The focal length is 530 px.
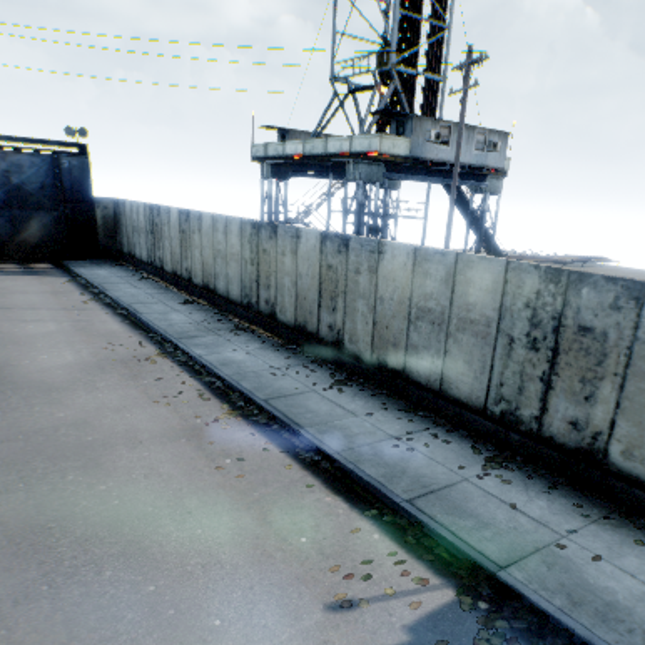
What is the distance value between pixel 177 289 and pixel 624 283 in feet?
64.2

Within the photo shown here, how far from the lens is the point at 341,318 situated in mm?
13953

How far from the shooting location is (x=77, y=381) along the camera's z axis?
42.5ft

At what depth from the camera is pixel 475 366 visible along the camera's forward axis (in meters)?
10.2

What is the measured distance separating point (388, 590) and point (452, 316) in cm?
592

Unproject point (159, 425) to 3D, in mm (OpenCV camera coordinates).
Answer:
(-3227, 2097, 10694)

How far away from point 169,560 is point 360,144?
23352mm

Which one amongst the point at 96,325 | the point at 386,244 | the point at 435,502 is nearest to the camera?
the point at 435,502

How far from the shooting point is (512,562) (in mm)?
6422

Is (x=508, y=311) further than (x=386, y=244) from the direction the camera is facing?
No

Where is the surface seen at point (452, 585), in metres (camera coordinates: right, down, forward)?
(1.63, 3.31, 6.24)

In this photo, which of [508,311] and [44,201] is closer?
[508,311]

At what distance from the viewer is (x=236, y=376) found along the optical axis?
13.2 metres

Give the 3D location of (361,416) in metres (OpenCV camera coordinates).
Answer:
(0.84, 2.01, 11.01)

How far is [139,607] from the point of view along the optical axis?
580cm

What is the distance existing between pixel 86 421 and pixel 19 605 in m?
5.22

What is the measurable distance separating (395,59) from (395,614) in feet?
96.1

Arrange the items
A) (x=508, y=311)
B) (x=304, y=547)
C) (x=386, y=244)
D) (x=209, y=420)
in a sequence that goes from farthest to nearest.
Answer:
1. (x=386, y=244)
2. (x=209, y=420)
3. (x=508, y=311)
4. (x=304, y=547)

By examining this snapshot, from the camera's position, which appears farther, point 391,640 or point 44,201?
point 44,201

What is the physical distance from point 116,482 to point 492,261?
7.45 metres

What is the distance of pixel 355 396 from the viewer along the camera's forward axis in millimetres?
12163

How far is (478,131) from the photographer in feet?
94.1

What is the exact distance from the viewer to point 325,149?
29.2m
